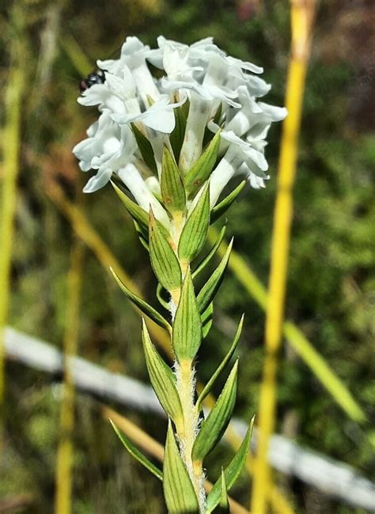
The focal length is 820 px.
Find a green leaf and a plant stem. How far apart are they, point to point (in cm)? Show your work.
Green leaf: pixel (217, 418), depth ≈ 12.7 cm
Plant stem: pixel (189, 426), depth ≈ 13.0 cm
Difference in the image plane ≈ 0.5 cm
Depth difference = 13.0 − 12.7 = 0.3 cm
Straight-line distance = √(difference in the image plane² + depth difference²) = √(0.5² + 0.3²) = 0.6 cm
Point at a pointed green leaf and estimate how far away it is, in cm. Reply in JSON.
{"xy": [161, 379], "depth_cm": 12.9}
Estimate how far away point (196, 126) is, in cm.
14.9
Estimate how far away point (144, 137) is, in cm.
14.8
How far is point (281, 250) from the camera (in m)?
0.170
